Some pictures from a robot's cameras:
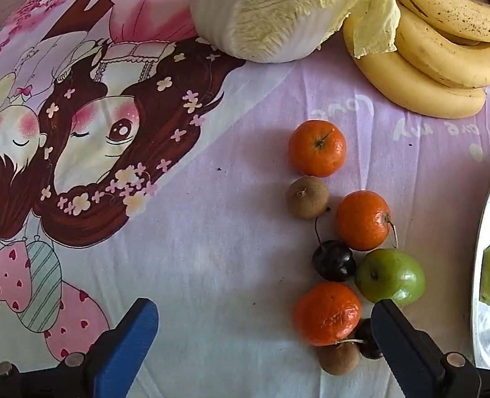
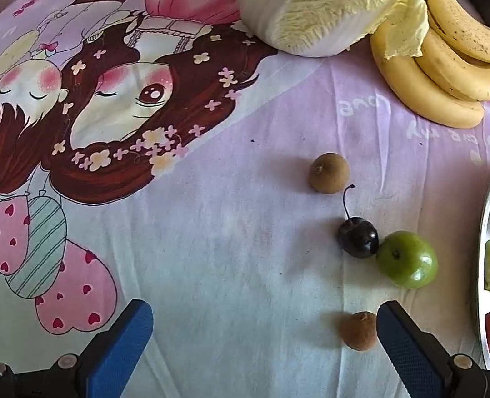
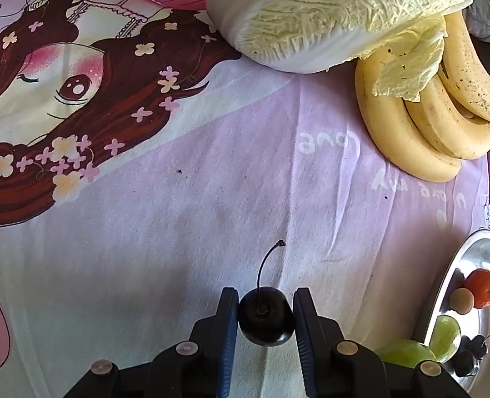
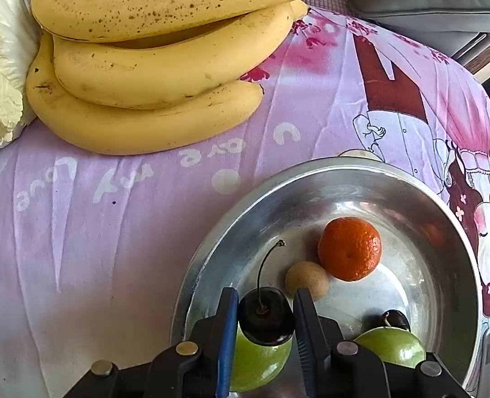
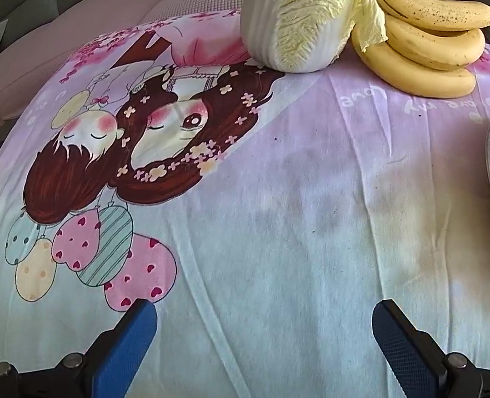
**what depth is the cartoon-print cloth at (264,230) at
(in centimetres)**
around 19.9 cm

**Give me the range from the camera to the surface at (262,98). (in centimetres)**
around 26.5 cm

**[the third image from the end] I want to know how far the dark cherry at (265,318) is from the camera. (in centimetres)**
around 11.1 cm

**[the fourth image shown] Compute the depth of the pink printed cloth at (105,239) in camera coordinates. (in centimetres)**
around 16.2 cm

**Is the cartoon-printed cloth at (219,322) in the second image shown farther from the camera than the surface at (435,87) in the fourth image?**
nope

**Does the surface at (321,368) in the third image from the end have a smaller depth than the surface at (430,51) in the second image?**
yep

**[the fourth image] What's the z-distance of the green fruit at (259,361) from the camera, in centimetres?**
around 12.7 cm

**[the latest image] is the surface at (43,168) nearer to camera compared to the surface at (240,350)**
nope

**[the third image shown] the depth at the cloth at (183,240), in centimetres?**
around 13.8 cm

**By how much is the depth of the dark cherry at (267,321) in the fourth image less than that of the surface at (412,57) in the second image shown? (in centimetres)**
7.5 cm

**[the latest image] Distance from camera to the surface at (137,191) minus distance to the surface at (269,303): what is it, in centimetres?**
around 6.5 cm

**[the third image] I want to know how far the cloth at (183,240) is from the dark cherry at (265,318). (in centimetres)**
around 5.7 cm

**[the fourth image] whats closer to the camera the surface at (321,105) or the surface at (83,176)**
the surface at (83,176)

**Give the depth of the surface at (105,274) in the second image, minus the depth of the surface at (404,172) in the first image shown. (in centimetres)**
-2.9 cm

